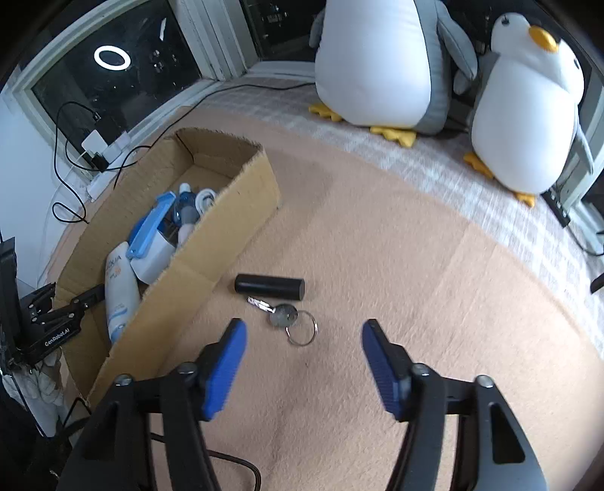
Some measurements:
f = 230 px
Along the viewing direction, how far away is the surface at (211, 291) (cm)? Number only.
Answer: 18.2
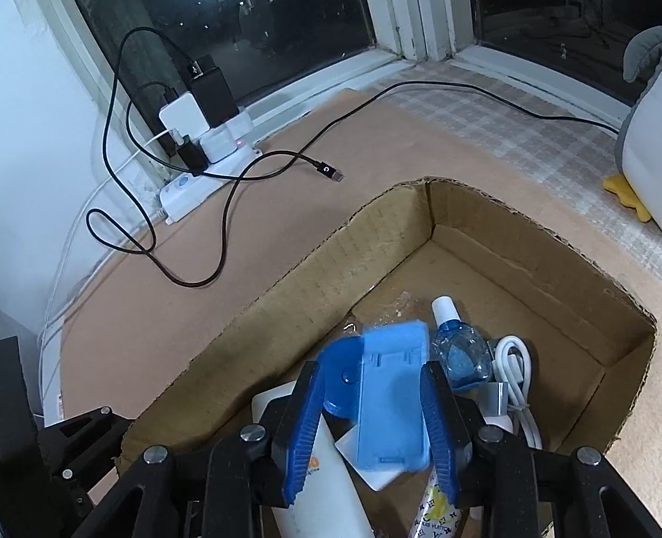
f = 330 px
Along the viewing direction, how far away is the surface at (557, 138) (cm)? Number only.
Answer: 26.7
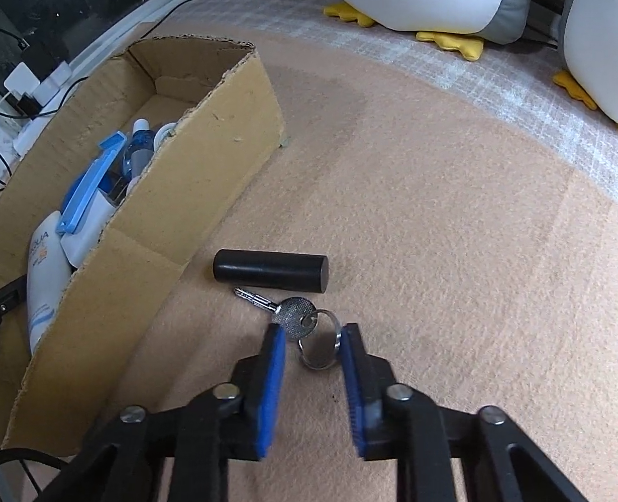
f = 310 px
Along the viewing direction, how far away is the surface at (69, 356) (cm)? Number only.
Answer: 10.0
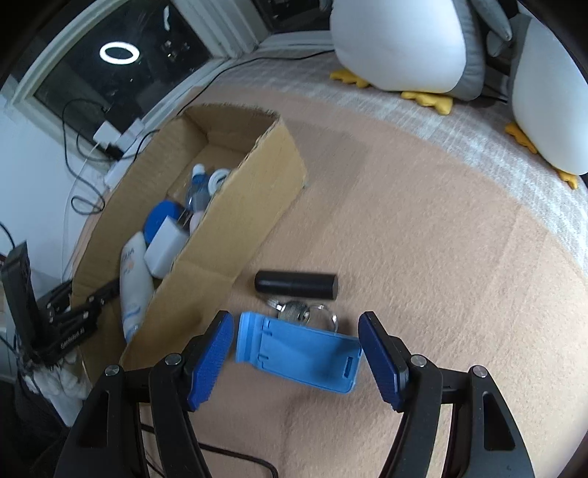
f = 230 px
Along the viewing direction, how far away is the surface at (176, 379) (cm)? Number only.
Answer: 6.3
